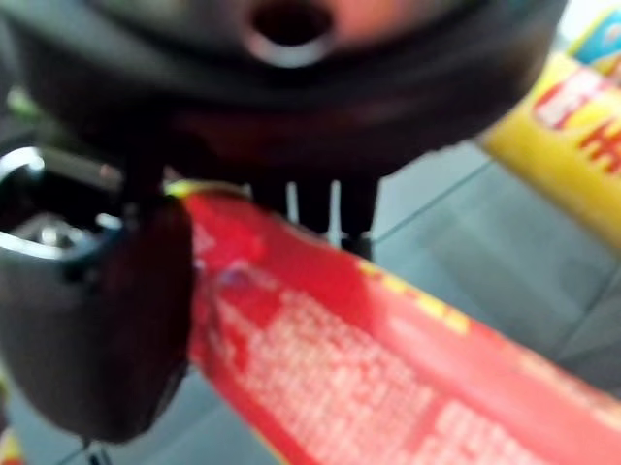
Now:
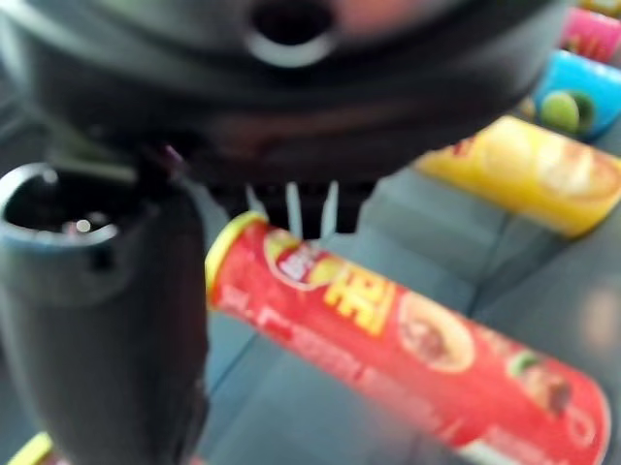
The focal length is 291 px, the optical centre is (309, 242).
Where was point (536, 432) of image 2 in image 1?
out of view
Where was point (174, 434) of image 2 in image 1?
on the gripper
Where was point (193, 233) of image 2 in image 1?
on the gripper
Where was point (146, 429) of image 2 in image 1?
on the gripper
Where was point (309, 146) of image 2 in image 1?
on the gripper
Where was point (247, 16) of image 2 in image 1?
on the gripper
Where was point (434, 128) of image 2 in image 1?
on the gripper
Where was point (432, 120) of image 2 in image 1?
on the gripper
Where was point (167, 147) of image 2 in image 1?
on the gripper
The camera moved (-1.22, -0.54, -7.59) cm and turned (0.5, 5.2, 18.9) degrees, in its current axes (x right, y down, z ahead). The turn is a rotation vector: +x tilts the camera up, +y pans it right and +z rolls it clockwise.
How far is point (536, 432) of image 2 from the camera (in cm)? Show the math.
In image 1: out of view, so can't triangulate
Depth by eye ≈ 6.3 cm
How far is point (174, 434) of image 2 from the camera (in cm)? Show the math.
In image 1: it moves with the camera, so can't triangulate
Depth by eye ≈ 7.5 cm
